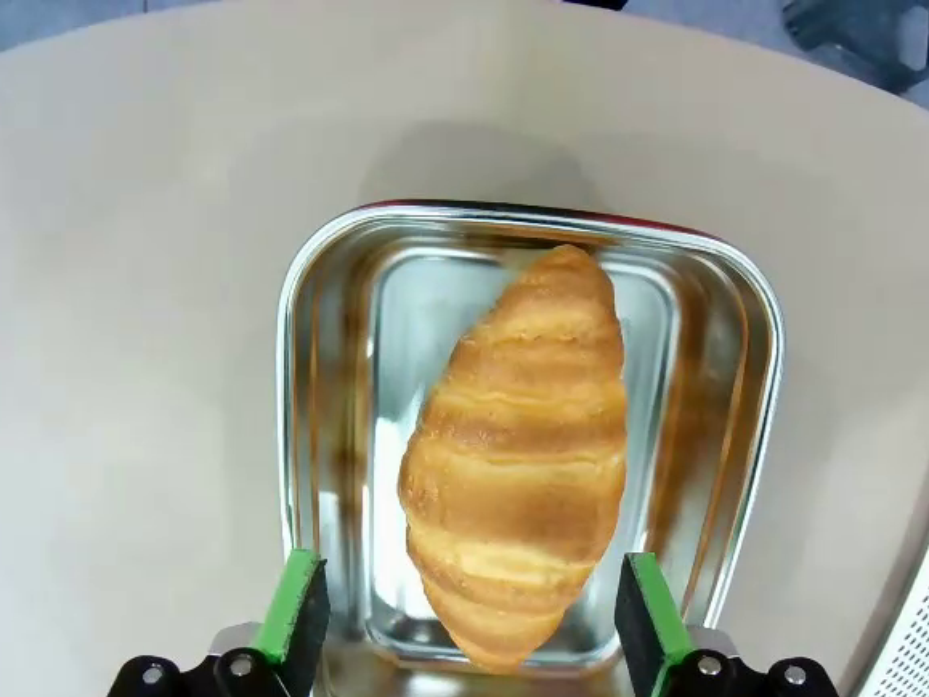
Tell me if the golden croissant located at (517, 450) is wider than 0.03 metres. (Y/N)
Y.
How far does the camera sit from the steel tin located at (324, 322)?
The steel tin located at (324, 322) sits about 15.6 centimetres away.
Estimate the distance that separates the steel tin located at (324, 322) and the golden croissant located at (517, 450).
They're about 6.3 centimetres apart.
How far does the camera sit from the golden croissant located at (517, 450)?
Maybe 14.9 centimetres.
